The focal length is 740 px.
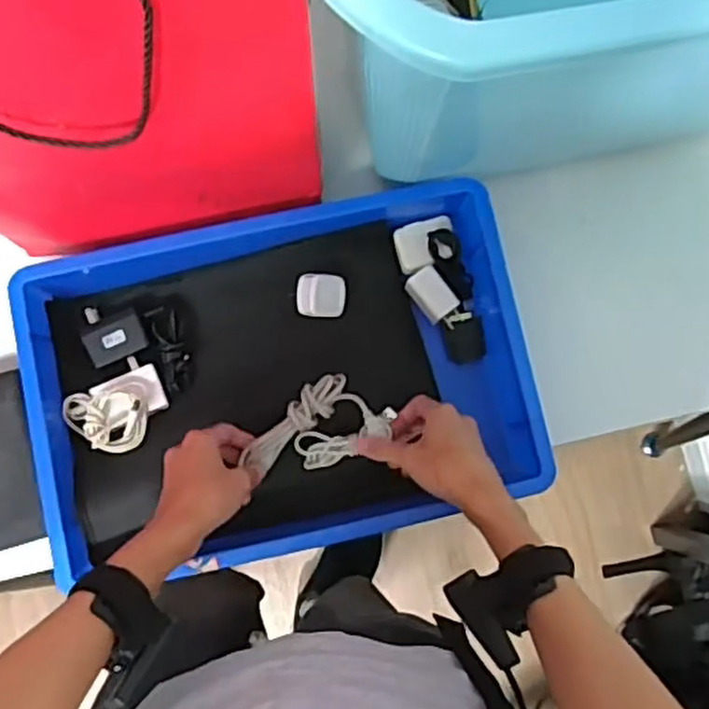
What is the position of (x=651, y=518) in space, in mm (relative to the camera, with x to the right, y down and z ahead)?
(574, 316, 1422)

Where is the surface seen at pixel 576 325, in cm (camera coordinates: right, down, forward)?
(23.6, -3.1, 78.1)

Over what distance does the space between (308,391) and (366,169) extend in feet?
0.743

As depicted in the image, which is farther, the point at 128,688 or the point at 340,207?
the point at 340,207

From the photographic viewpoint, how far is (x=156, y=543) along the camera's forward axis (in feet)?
1.706

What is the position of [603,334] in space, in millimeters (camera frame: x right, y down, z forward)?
(261, -21, 773)

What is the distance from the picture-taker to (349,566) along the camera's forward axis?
4.556ft

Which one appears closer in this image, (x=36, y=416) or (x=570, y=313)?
(x=36, y=416)

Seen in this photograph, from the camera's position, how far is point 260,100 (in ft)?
1.659

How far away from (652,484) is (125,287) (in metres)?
1.130

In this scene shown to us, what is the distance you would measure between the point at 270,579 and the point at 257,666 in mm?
920

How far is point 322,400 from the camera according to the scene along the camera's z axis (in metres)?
0.672

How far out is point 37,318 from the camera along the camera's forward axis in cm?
65.8

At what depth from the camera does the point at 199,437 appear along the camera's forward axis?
0.603m

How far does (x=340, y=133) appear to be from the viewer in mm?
715

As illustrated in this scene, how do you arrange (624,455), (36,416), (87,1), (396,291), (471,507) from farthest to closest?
(624,455) → (396,291) → (36,416) → (471,507) → (87,1)

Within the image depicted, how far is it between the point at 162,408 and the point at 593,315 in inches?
17.67

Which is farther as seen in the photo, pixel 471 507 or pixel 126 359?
pixel 126 359

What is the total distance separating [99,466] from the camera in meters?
0.663

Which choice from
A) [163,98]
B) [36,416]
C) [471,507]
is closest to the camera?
[163,98]

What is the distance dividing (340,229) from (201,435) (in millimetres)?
241

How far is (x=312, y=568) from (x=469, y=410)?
818 mm

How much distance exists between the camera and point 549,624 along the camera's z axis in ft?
1.612
